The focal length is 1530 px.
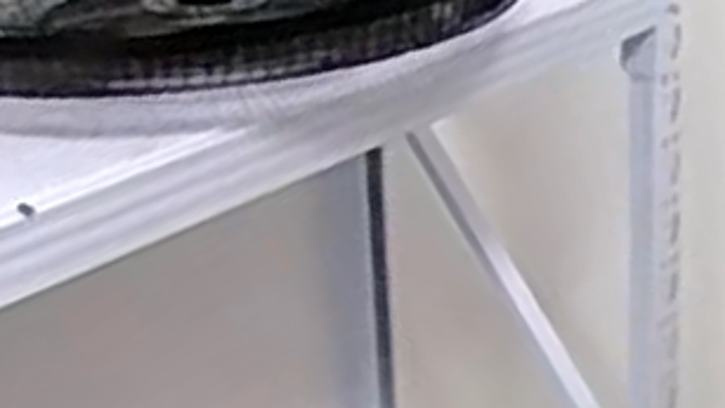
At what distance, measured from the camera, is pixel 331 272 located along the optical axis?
1526mm

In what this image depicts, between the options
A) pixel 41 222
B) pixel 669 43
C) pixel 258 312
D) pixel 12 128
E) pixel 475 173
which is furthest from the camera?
pixel 475 173

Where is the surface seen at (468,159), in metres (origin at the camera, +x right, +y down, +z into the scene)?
(0.116, -0.049, 1.678)

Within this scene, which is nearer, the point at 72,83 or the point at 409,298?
the point at 72,83

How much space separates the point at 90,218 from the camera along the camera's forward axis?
898 millimetres

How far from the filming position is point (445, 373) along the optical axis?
1994mm

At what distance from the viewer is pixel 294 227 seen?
1457 millimetres

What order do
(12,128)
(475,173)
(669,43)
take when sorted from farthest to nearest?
(475,173), (669,43), (12,128)

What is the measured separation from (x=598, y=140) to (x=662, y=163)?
0.340 metres

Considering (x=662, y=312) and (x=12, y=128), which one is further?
(x=662, y=312)

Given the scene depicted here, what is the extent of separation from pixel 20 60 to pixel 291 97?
0.599 ft

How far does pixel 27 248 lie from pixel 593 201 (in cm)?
97.9

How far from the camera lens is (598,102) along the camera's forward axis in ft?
5.455

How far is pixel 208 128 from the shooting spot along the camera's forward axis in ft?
3.261

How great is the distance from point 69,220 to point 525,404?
1209 millimetres

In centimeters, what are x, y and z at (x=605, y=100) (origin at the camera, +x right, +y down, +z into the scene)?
(26.4, -11.3, 165.9)

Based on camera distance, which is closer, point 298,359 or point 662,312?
point 662,312

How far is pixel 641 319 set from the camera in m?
1.422

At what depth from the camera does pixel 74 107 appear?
96.3 cm

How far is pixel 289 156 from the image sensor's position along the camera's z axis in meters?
1.014

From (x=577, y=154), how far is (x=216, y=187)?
0.796m

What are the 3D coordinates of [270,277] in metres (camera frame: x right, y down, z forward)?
(-0.090, 0.071, 1.492)

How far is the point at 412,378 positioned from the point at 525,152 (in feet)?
1.409
